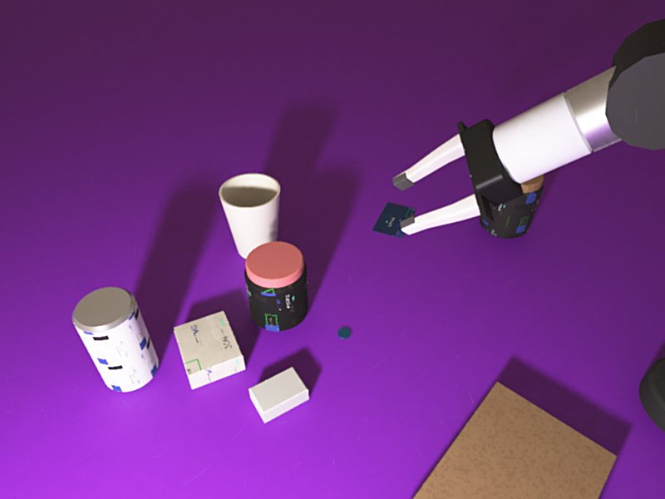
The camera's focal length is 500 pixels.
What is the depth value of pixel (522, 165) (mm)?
489
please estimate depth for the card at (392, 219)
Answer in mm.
855
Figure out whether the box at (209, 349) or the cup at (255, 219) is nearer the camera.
box
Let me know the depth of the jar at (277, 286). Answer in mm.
614
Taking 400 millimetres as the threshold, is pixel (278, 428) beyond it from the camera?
yes
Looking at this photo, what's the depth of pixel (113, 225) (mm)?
840
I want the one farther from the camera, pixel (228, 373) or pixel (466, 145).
pixel (228, 373)
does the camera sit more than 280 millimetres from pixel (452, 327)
yes
